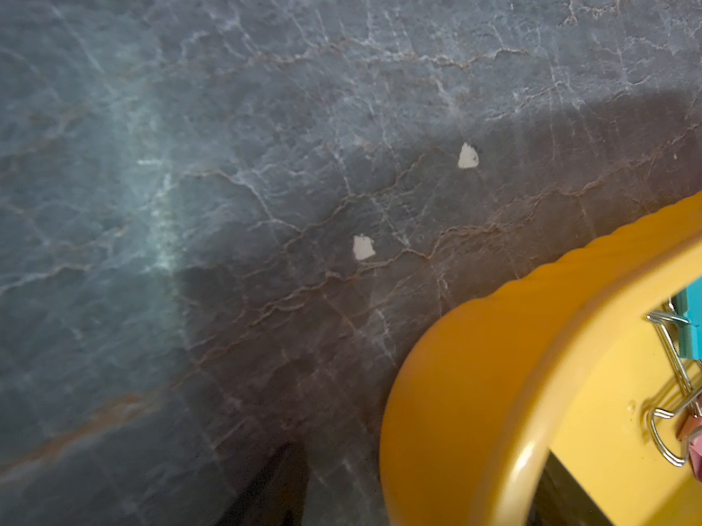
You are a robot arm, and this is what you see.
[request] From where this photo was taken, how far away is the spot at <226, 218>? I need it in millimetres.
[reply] 98 millimetres.
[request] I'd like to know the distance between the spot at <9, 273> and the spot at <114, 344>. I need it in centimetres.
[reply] 2 centimetres.
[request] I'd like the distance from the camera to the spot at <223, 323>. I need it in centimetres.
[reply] 10 centimetres.
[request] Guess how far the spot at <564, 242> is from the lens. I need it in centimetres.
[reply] 13 centimetres.
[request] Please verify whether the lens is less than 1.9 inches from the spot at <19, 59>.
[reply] No.
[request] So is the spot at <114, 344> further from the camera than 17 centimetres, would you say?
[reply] No.
